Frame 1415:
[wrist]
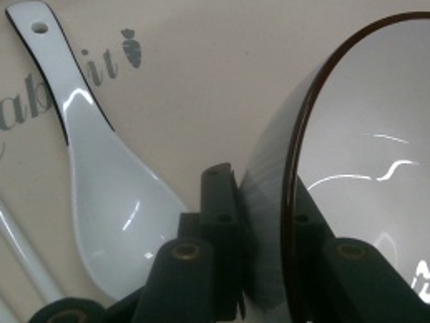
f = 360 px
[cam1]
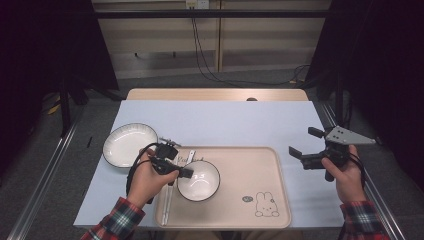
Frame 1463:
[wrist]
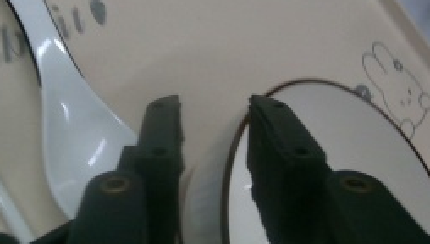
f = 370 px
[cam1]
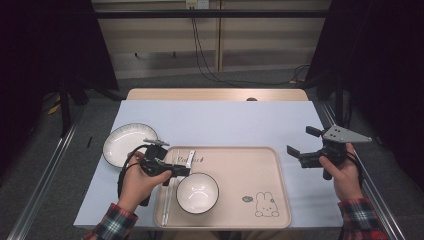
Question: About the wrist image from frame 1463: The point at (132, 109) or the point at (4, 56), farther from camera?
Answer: the point at (132, 109)

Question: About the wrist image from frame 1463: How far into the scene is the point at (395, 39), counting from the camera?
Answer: 33.2 centimeters

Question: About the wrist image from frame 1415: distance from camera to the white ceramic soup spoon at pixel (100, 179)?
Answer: 14.4 centimeters

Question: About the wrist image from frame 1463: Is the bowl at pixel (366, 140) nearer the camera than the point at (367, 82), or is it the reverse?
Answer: the bowl at pixel (366, 140)

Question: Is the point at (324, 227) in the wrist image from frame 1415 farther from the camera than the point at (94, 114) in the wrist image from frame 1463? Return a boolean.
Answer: false

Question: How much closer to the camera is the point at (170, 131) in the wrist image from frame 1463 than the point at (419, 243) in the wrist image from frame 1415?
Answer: 7.8 centimeters

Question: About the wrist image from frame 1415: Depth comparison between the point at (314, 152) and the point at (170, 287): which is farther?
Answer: the point at (314, 152)

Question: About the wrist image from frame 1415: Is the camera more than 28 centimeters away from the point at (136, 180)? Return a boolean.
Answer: false

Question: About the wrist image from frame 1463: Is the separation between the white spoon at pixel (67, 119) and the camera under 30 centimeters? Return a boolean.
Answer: true

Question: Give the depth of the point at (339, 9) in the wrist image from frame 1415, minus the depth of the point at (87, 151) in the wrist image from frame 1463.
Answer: 8.2 centimeters

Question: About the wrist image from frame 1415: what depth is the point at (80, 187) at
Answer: 14.0 centimeters

